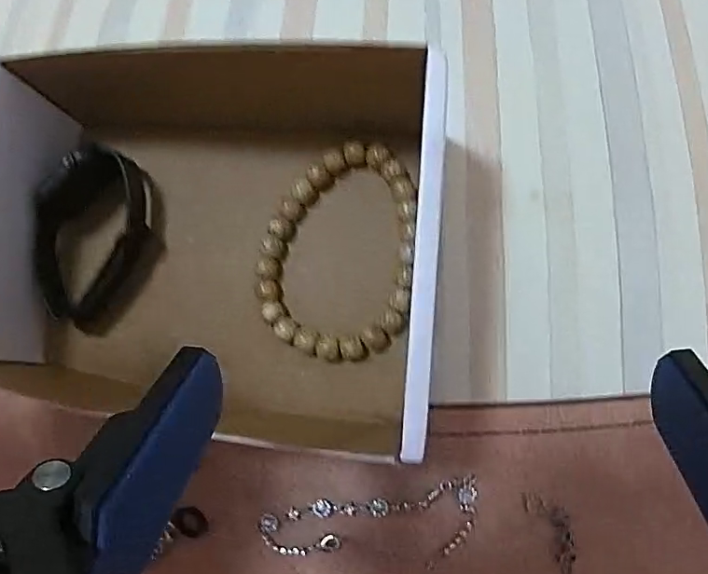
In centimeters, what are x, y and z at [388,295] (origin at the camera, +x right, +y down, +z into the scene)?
(1.3, 0.3, 22.1)

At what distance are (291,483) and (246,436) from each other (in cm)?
7.4

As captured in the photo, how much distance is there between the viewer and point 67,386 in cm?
19.8

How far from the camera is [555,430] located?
0.207 m

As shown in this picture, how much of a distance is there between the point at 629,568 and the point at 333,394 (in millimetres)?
139

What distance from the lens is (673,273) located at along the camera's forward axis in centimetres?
20.6

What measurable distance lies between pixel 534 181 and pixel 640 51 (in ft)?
0.273

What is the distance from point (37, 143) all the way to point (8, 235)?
4.2 centimetres

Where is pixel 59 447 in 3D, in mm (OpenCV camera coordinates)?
(-138, 79, 237)

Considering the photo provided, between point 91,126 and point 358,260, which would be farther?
point 91,126

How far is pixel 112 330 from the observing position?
0.781 feet

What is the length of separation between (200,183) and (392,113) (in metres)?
0.090

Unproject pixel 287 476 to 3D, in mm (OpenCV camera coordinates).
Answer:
(-28, 76, 220)

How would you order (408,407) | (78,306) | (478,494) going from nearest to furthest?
1. (408,407)
2. (478,494)
3. (78,306)

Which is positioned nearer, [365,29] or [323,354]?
[323,354]

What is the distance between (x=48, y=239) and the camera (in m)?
0.234

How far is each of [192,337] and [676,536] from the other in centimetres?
21.4

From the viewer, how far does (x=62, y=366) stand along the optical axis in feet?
0.785

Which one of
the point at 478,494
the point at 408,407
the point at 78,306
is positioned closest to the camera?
the point at 408,407

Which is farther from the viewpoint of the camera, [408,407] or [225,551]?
[225,551]

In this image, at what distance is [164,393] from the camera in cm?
9.7

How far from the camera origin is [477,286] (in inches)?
8.59

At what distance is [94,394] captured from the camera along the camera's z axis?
7.61 inches
